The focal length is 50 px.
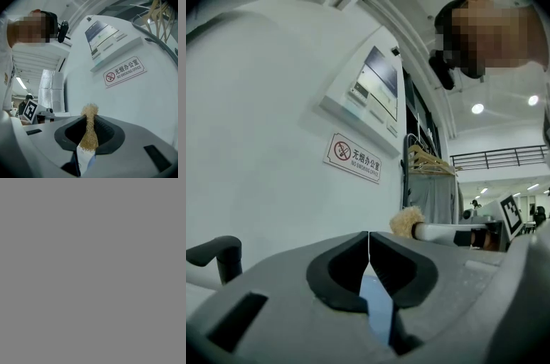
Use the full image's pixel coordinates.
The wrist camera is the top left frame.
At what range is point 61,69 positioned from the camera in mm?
1446

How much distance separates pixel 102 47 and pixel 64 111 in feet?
2.754

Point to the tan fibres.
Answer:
[90,130]

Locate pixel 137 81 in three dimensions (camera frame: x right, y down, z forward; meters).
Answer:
(0.246, -0.040, 0.206)

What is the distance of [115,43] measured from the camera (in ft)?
0.847

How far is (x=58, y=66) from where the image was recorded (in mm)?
1597

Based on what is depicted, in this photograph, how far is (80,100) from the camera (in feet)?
1.728

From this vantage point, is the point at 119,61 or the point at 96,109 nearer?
the point at 96,109

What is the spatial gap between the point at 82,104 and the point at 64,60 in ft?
5.004

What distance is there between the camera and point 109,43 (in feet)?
0.965

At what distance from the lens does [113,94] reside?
30.2 cm

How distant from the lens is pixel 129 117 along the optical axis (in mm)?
211

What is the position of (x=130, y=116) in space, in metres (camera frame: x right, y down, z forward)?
(0.211, 0.143, 0.210)

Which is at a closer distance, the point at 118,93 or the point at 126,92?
the point at 126,92

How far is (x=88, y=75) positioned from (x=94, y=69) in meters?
0.109

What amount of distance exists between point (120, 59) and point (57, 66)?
2.068 meters

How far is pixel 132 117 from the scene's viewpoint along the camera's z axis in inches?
7.79

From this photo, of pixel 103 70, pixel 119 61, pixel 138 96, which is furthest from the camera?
pixel 103 70
